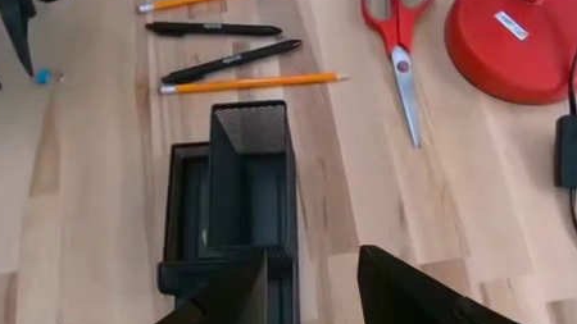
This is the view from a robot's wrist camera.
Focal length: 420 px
Operator: Measure the gap from the fingertips to the red-handled scissors. Tell me briefly.
Robot: Around 37.3 centimetres, I'd say.
Operator: Along the gripper's pointing direction, how far is the fingertip plane from the red desk lamp? Tell me briefly.
Robot: Looks like 31.3 centimetres.
Operator: For a straight-on approach to the red desk lamp, what lateral and vertical repositioning does the gripper need first? Reply in plain English.
Robot: 20.8 centimetres to the right and 7.7 centimetres up to line up with the red desk lamp.
